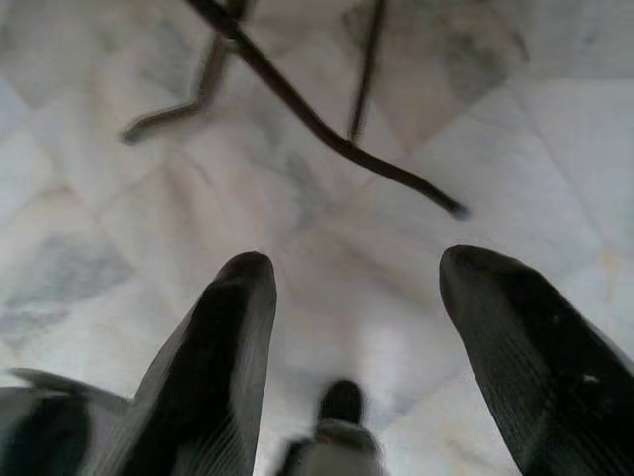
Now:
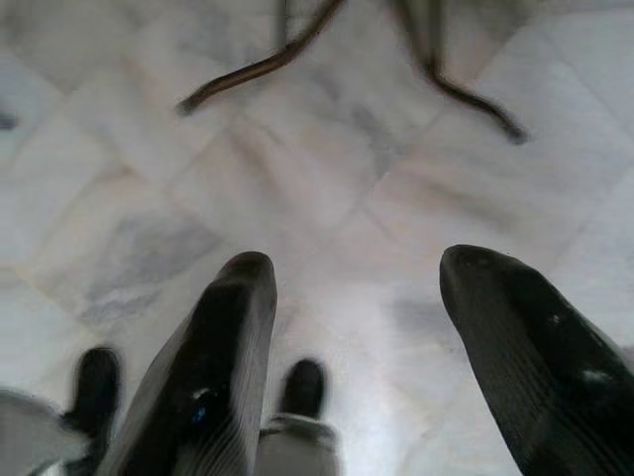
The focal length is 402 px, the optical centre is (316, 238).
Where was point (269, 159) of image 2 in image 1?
[199, 198]
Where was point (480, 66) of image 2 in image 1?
[442, 128]
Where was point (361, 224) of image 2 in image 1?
hidden
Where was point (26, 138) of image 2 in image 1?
out of view
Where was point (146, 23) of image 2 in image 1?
[120, 45]
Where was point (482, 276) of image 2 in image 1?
on the gripper
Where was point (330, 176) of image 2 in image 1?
[252, 225]
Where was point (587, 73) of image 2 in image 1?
[560, 150]
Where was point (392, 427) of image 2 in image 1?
out of view
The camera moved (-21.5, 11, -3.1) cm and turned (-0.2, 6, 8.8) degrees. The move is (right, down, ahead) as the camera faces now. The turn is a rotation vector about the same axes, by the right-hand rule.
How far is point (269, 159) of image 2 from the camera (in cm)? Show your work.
Match in image 1: (199, 198)
Lens distortion: small
With the camera's turn undone = (199, 198) rotated by (0.2, -6, -8.8) degrees = (147, 217)
Disparity in x = 147 - 269 = -122 px
Pixels from centre = 147 - 316 = -169 px
Depth = (focal length * move right - pixels from centre * move ahead) / disparity = (402 * (-21.5) - (-169) * (-3.1)) / (-122) = (-8643 - 523.9) / (-122) = -9166.9 / (-122) = 75.1 cm
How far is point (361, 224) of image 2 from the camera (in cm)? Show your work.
Match in image 1: hidden, so can't triangulate
Depth by eye ~ 69.5 cm
